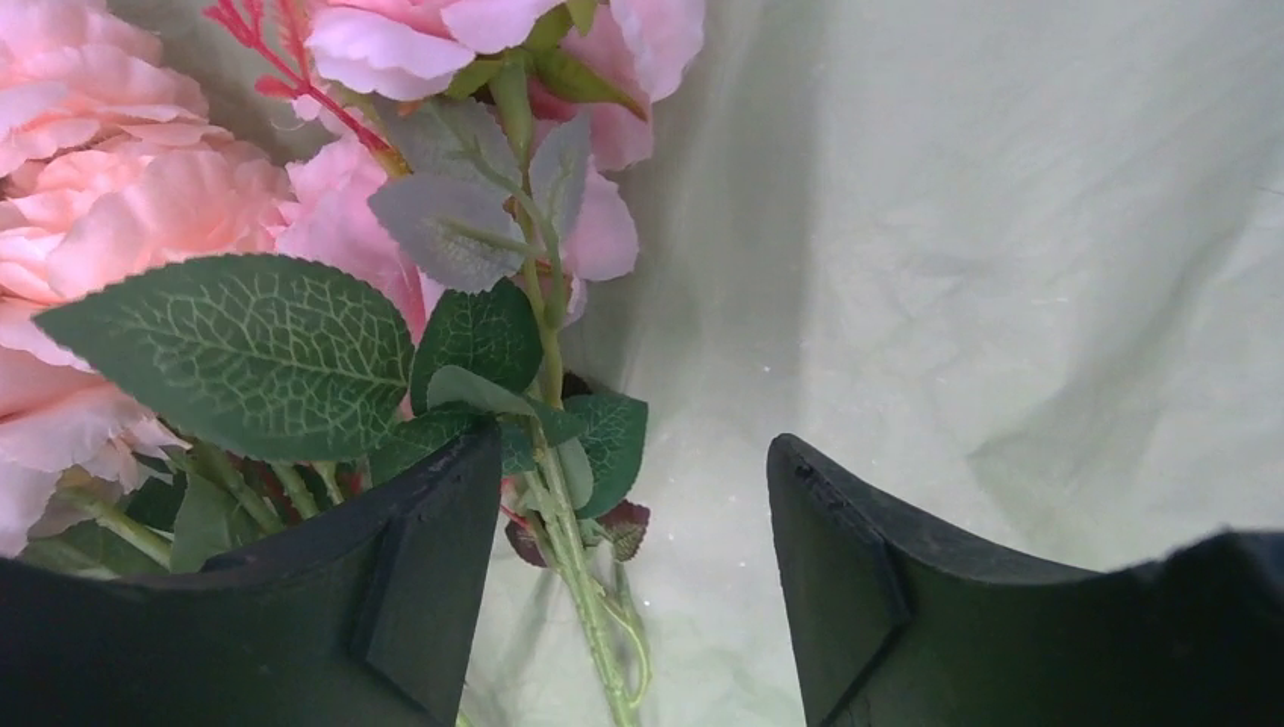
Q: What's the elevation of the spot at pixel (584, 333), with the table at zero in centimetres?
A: 0.0 cm
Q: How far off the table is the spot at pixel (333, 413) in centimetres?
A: 6.2 cm
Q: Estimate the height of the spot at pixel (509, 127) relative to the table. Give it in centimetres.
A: 3.9 cm
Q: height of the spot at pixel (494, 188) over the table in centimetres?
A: 4.4 cm
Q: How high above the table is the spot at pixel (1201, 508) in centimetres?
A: 2.4 cm
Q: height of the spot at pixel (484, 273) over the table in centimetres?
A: 4.8 cm
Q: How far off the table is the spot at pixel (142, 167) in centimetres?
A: 4.0 cm
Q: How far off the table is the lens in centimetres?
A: 16.5 cm
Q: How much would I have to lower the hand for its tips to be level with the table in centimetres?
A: 3.1 cm
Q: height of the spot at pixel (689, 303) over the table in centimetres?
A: 0.0 cm
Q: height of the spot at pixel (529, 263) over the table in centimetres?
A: 4.0 cm
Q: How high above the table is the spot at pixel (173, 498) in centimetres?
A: 3.8 cm
